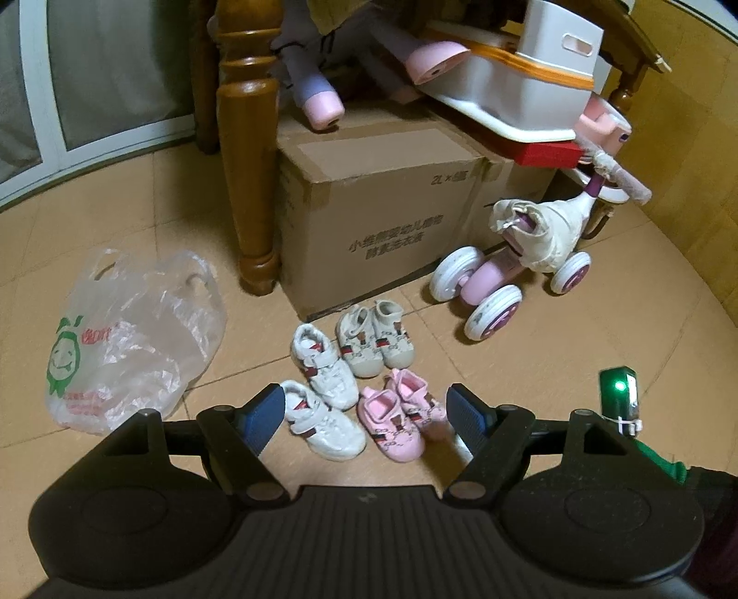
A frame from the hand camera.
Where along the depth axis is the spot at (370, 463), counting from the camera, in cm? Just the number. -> 51.1
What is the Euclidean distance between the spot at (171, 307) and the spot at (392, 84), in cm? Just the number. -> 66.3
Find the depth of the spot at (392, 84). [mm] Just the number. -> 676
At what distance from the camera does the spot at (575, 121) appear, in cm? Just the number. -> 57.9
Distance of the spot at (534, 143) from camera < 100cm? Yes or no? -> yes
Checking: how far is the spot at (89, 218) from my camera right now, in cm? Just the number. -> 74.6
